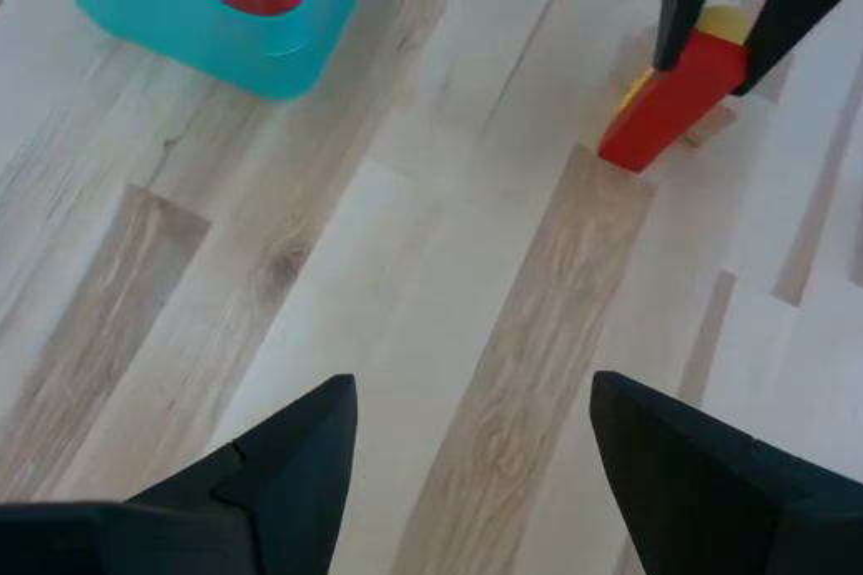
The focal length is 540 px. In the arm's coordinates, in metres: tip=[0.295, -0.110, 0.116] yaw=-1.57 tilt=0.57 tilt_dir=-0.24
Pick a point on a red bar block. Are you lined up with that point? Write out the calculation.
Red bar block: pixel (687, 90)
Where the gripper would land: (403, 409)
Gap right in the image ≈ 0.104 m
Gap up in the image ≈ 0.122 m
Image right, in the arm's axes = (cos(yaw), sin(yaw)) = (cos(-1.57), sin(-1.57)) = (0.001, -1.000)
Image up, in the arm's axes = (-sin(yaw), cos(yaw)) = (1.000, 0.001)
Move = gap right · image right + gap up · image up = 0.104 · (0.001, -1.000) + 0.122 · (1.000, 0.001) = (0.122, -0.104) m
Goal = tip + move = (0.295, -0.110) + (0.122, -0.104) = (0.417, -0.214) m
Length of the move = √(0.122² + (-0.104)²) = 0.160 m
Lined up (within 0.02 m)? 0.160 ≥ 0.02, so no
